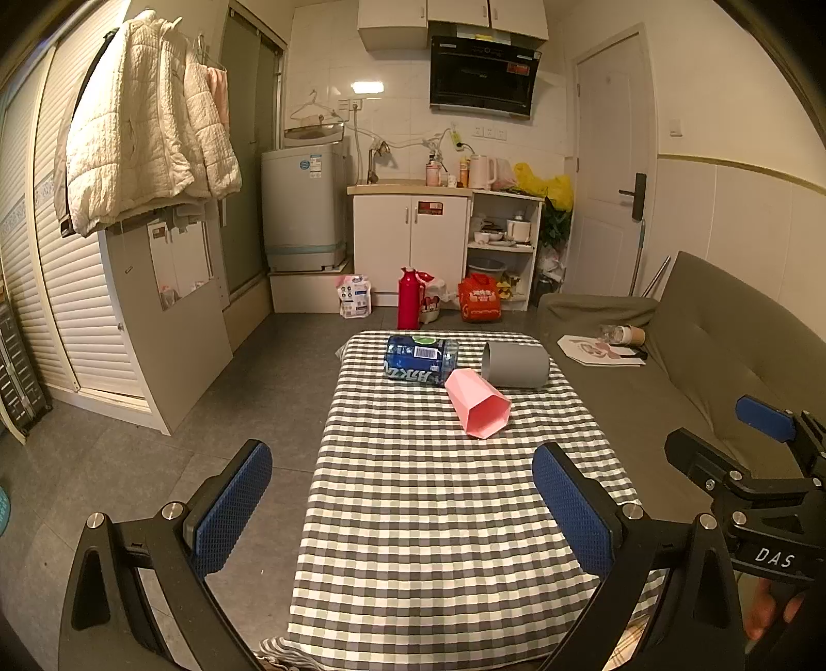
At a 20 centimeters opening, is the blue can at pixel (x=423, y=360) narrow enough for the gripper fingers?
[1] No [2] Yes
[2] Yes
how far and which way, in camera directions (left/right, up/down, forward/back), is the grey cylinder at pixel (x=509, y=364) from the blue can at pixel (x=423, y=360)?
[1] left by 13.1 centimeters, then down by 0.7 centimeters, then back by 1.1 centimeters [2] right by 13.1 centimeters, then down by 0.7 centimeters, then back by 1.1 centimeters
[2] right by 13.1 centimeters, then down by 0.7 centimeters, then back by 1.1 centimeters
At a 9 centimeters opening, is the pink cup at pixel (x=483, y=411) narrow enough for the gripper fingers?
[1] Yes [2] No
[1] Yes
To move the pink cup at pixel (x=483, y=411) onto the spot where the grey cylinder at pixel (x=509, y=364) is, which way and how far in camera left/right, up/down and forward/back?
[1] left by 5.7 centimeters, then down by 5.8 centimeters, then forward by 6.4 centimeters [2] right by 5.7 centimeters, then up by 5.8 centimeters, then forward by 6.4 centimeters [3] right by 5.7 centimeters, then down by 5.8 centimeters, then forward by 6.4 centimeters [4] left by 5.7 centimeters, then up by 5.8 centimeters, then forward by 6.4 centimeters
[2] right by 5.7 centimeters, then up by 5.8 centimeters, then forward by 6.4 centimeters
